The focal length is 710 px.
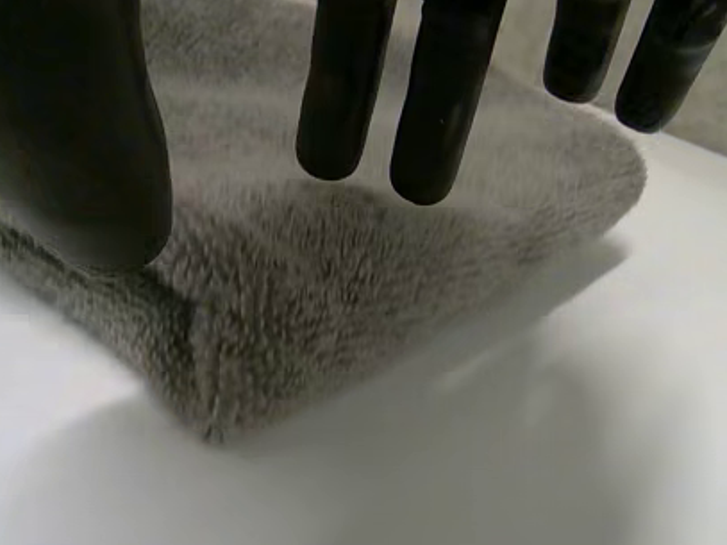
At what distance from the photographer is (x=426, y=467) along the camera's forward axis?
0.175 m

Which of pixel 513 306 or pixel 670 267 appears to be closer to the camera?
pixel 513 306

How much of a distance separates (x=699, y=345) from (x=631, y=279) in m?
0.047

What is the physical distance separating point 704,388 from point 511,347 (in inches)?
2.84

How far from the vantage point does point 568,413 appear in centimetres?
21.0

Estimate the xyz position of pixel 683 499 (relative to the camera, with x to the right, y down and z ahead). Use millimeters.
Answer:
(87, 62, 190)

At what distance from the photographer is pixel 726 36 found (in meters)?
0.598

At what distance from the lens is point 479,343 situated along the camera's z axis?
0.227m

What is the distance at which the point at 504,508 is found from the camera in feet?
0.559

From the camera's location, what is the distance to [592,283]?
0.291 meters

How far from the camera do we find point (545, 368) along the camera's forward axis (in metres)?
0.226

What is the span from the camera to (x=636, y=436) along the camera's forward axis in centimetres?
20.9

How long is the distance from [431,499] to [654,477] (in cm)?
7.1

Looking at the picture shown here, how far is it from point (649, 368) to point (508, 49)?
0.539 metres

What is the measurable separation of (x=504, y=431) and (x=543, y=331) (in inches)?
2.40

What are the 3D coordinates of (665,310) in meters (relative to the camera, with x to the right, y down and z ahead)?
(0.125, 0.016, 0.289)

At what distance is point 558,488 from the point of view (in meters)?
0.181

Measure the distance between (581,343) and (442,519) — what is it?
0.107 metres

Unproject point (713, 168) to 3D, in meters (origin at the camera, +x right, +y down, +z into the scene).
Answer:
(0.280, -0.083, 0.560)
